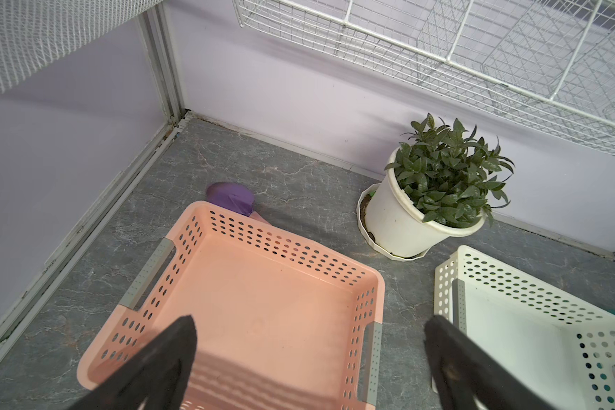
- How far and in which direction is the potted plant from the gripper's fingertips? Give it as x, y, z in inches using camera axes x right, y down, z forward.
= 6.7, -1.5, 9.3
